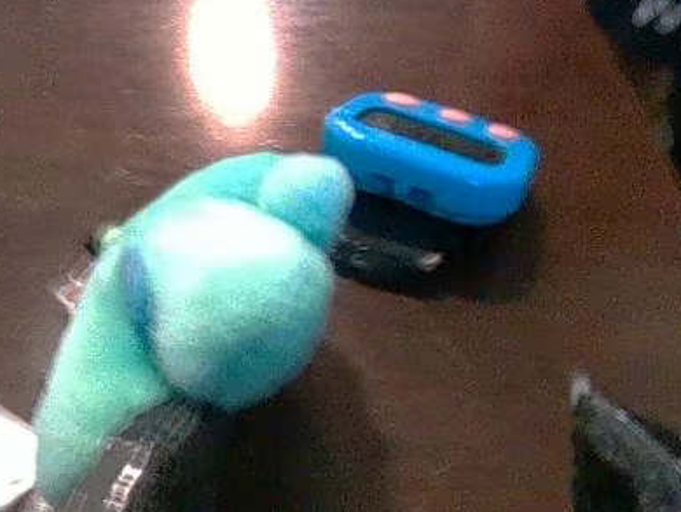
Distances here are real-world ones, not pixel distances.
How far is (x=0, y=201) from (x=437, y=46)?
0.602ft

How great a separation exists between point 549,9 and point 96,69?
0.198 meters

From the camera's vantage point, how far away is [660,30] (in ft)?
2.570

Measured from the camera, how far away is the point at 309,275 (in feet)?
0.386

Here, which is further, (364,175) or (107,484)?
(364,175)

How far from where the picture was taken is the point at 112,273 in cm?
11.1

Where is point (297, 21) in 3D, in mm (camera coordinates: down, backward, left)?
(-102, -319, 19)

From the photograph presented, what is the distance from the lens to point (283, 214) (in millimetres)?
137

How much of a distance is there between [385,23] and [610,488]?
261 millimetres

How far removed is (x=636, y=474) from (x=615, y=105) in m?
0.217

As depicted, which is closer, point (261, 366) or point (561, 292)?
point (261, 366)

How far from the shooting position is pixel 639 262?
8.66 inches

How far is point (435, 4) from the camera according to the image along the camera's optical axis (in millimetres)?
333

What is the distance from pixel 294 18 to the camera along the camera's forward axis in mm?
321

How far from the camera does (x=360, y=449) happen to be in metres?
0.170

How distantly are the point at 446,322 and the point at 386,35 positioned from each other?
0.520ft

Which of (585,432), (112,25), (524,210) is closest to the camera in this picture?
(585,432)

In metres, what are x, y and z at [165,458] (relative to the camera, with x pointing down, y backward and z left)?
(0.025, -0.086, 0.022)

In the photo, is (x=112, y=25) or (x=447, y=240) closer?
(x=447, y=240)

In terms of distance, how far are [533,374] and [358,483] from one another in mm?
56

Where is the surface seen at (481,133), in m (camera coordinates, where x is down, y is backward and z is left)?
(-0.037, -0.223, -0.042)

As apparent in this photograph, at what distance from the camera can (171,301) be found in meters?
0.107

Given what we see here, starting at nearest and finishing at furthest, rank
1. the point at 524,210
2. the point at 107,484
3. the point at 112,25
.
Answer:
the point at 107,484 → the point at 524,210 → the point at 112,25
